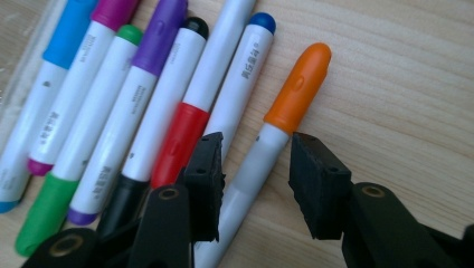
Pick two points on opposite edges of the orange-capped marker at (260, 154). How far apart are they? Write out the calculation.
Real size ≈ 1.3 cm
Edge pixels: (250, 149), (274, 163)
Size in pixels = √((274 − 250)² + (163 − 149)²) = 28 px
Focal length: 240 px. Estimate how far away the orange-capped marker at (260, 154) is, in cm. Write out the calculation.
Depth = focal length × real size / size in pixels = 240 × 1.3 / 28 = 11.1 cm
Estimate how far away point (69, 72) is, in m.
0.131
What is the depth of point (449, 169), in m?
0.121
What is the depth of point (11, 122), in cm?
14.1
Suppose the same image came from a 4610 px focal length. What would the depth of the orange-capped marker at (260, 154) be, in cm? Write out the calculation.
Depth = focal length × real size / size in pixels = 4610 × 1.3 / 28 = 214.0 cm
